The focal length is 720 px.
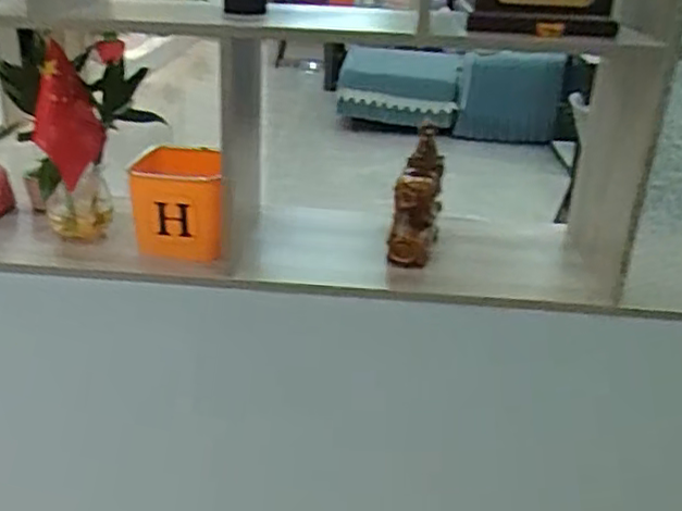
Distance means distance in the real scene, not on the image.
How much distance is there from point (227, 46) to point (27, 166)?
468 millimetres

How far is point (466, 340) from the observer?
3.922 ft

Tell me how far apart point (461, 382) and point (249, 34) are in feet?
2.241

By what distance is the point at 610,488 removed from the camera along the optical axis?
4.272 feet

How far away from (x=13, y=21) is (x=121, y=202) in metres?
0.313

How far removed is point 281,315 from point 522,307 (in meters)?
0.475

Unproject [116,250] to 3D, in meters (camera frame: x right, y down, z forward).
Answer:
(-0.354, -0.008, 1.129)

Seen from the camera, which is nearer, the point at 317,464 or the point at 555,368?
the point at 555,368

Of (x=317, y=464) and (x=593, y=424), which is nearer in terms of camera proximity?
(x=593, y=424)

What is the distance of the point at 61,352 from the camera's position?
66.18 inches

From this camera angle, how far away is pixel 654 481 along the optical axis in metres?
1.280

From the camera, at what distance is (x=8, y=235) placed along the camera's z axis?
1.191 m

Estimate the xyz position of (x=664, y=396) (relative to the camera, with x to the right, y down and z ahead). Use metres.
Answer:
(0.524, 0.229, 1.201)

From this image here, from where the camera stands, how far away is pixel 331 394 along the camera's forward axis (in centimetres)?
144.1

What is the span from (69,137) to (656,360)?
95.9 cm

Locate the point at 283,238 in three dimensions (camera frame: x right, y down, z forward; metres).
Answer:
(-0.096, -0.028, 1.201)

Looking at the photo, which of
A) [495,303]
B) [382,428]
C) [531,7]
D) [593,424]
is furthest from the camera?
[382,428]

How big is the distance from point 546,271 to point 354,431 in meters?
0.532

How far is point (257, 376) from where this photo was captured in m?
1.513

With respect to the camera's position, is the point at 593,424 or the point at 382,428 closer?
the point at 593,424

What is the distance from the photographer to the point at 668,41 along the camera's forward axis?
0.940 metres

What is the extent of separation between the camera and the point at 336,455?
1479 millimetres

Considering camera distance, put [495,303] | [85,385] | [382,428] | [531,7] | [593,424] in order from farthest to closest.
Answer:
[85,385] > [382,428] > [593,424] > [495,303] > [531,7]
